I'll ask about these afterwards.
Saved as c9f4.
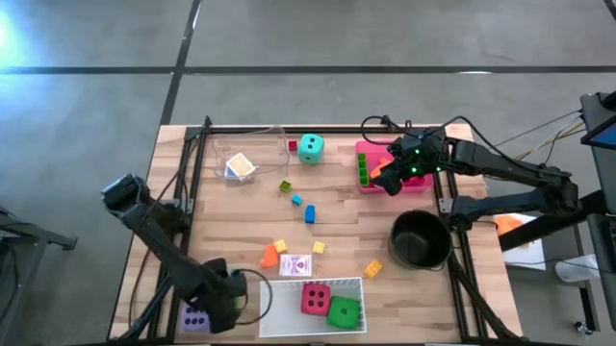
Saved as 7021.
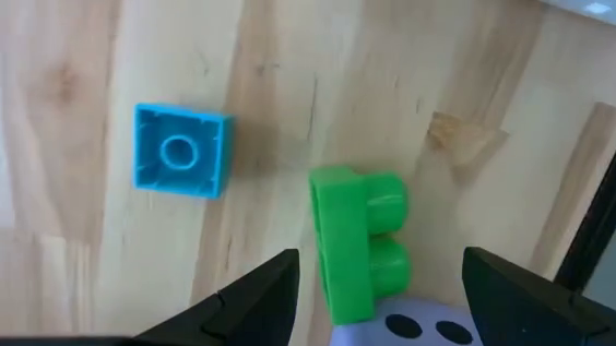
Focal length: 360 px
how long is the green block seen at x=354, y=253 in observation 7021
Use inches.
2.5

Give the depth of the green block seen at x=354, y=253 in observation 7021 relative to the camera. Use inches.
5.5

